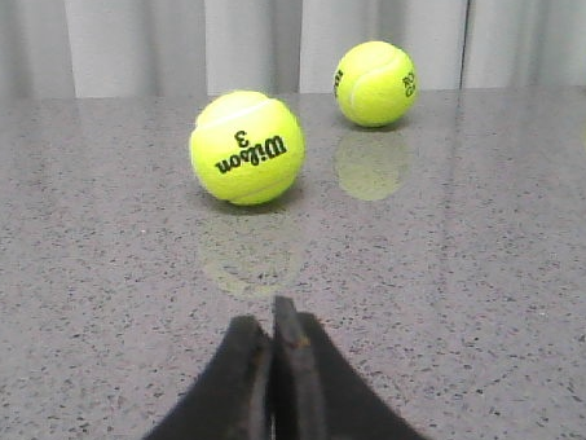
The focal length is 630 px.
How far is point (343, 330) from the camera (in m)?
0.274
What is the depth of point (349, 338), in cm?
26.8
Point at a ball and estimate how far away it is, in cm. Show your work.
Location: (247, 144)
Edges: (190, 148), (304, 148)
Size in the image = 304 - 190 = 114 px
Physical size ≈ 6.9 cm
Distance from the camera = focal length * physical size / size in the image = 630 * 6.9 / 114 = 38.1 cm
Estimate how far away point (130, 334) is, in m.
0.279
